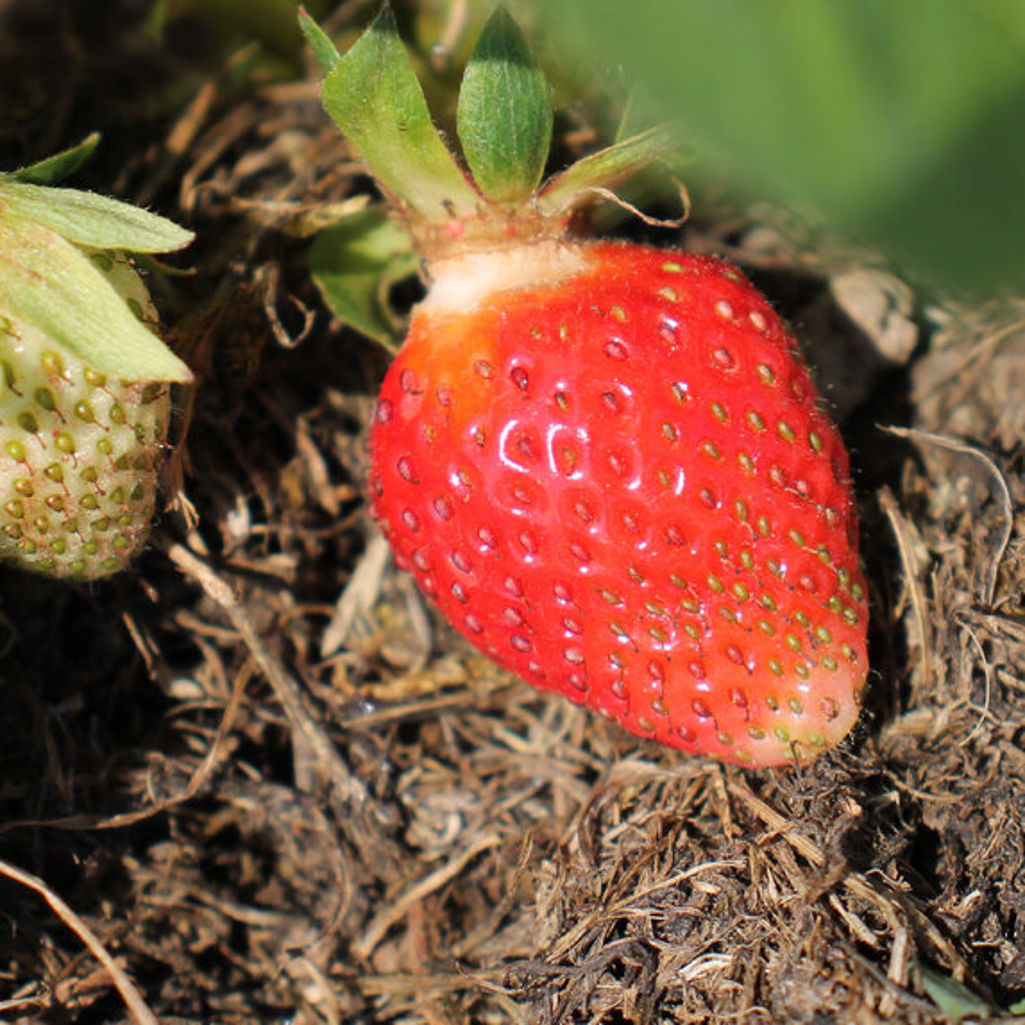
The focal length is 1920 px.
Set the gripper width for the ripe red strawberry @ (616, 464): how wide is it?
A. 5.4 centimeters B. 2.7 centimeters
B.
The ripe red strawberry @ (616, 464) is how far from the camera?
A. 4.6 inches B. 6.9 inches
A.
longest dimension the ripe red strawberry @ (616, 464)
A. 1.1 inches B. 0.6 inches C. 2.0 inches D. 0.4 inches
C.
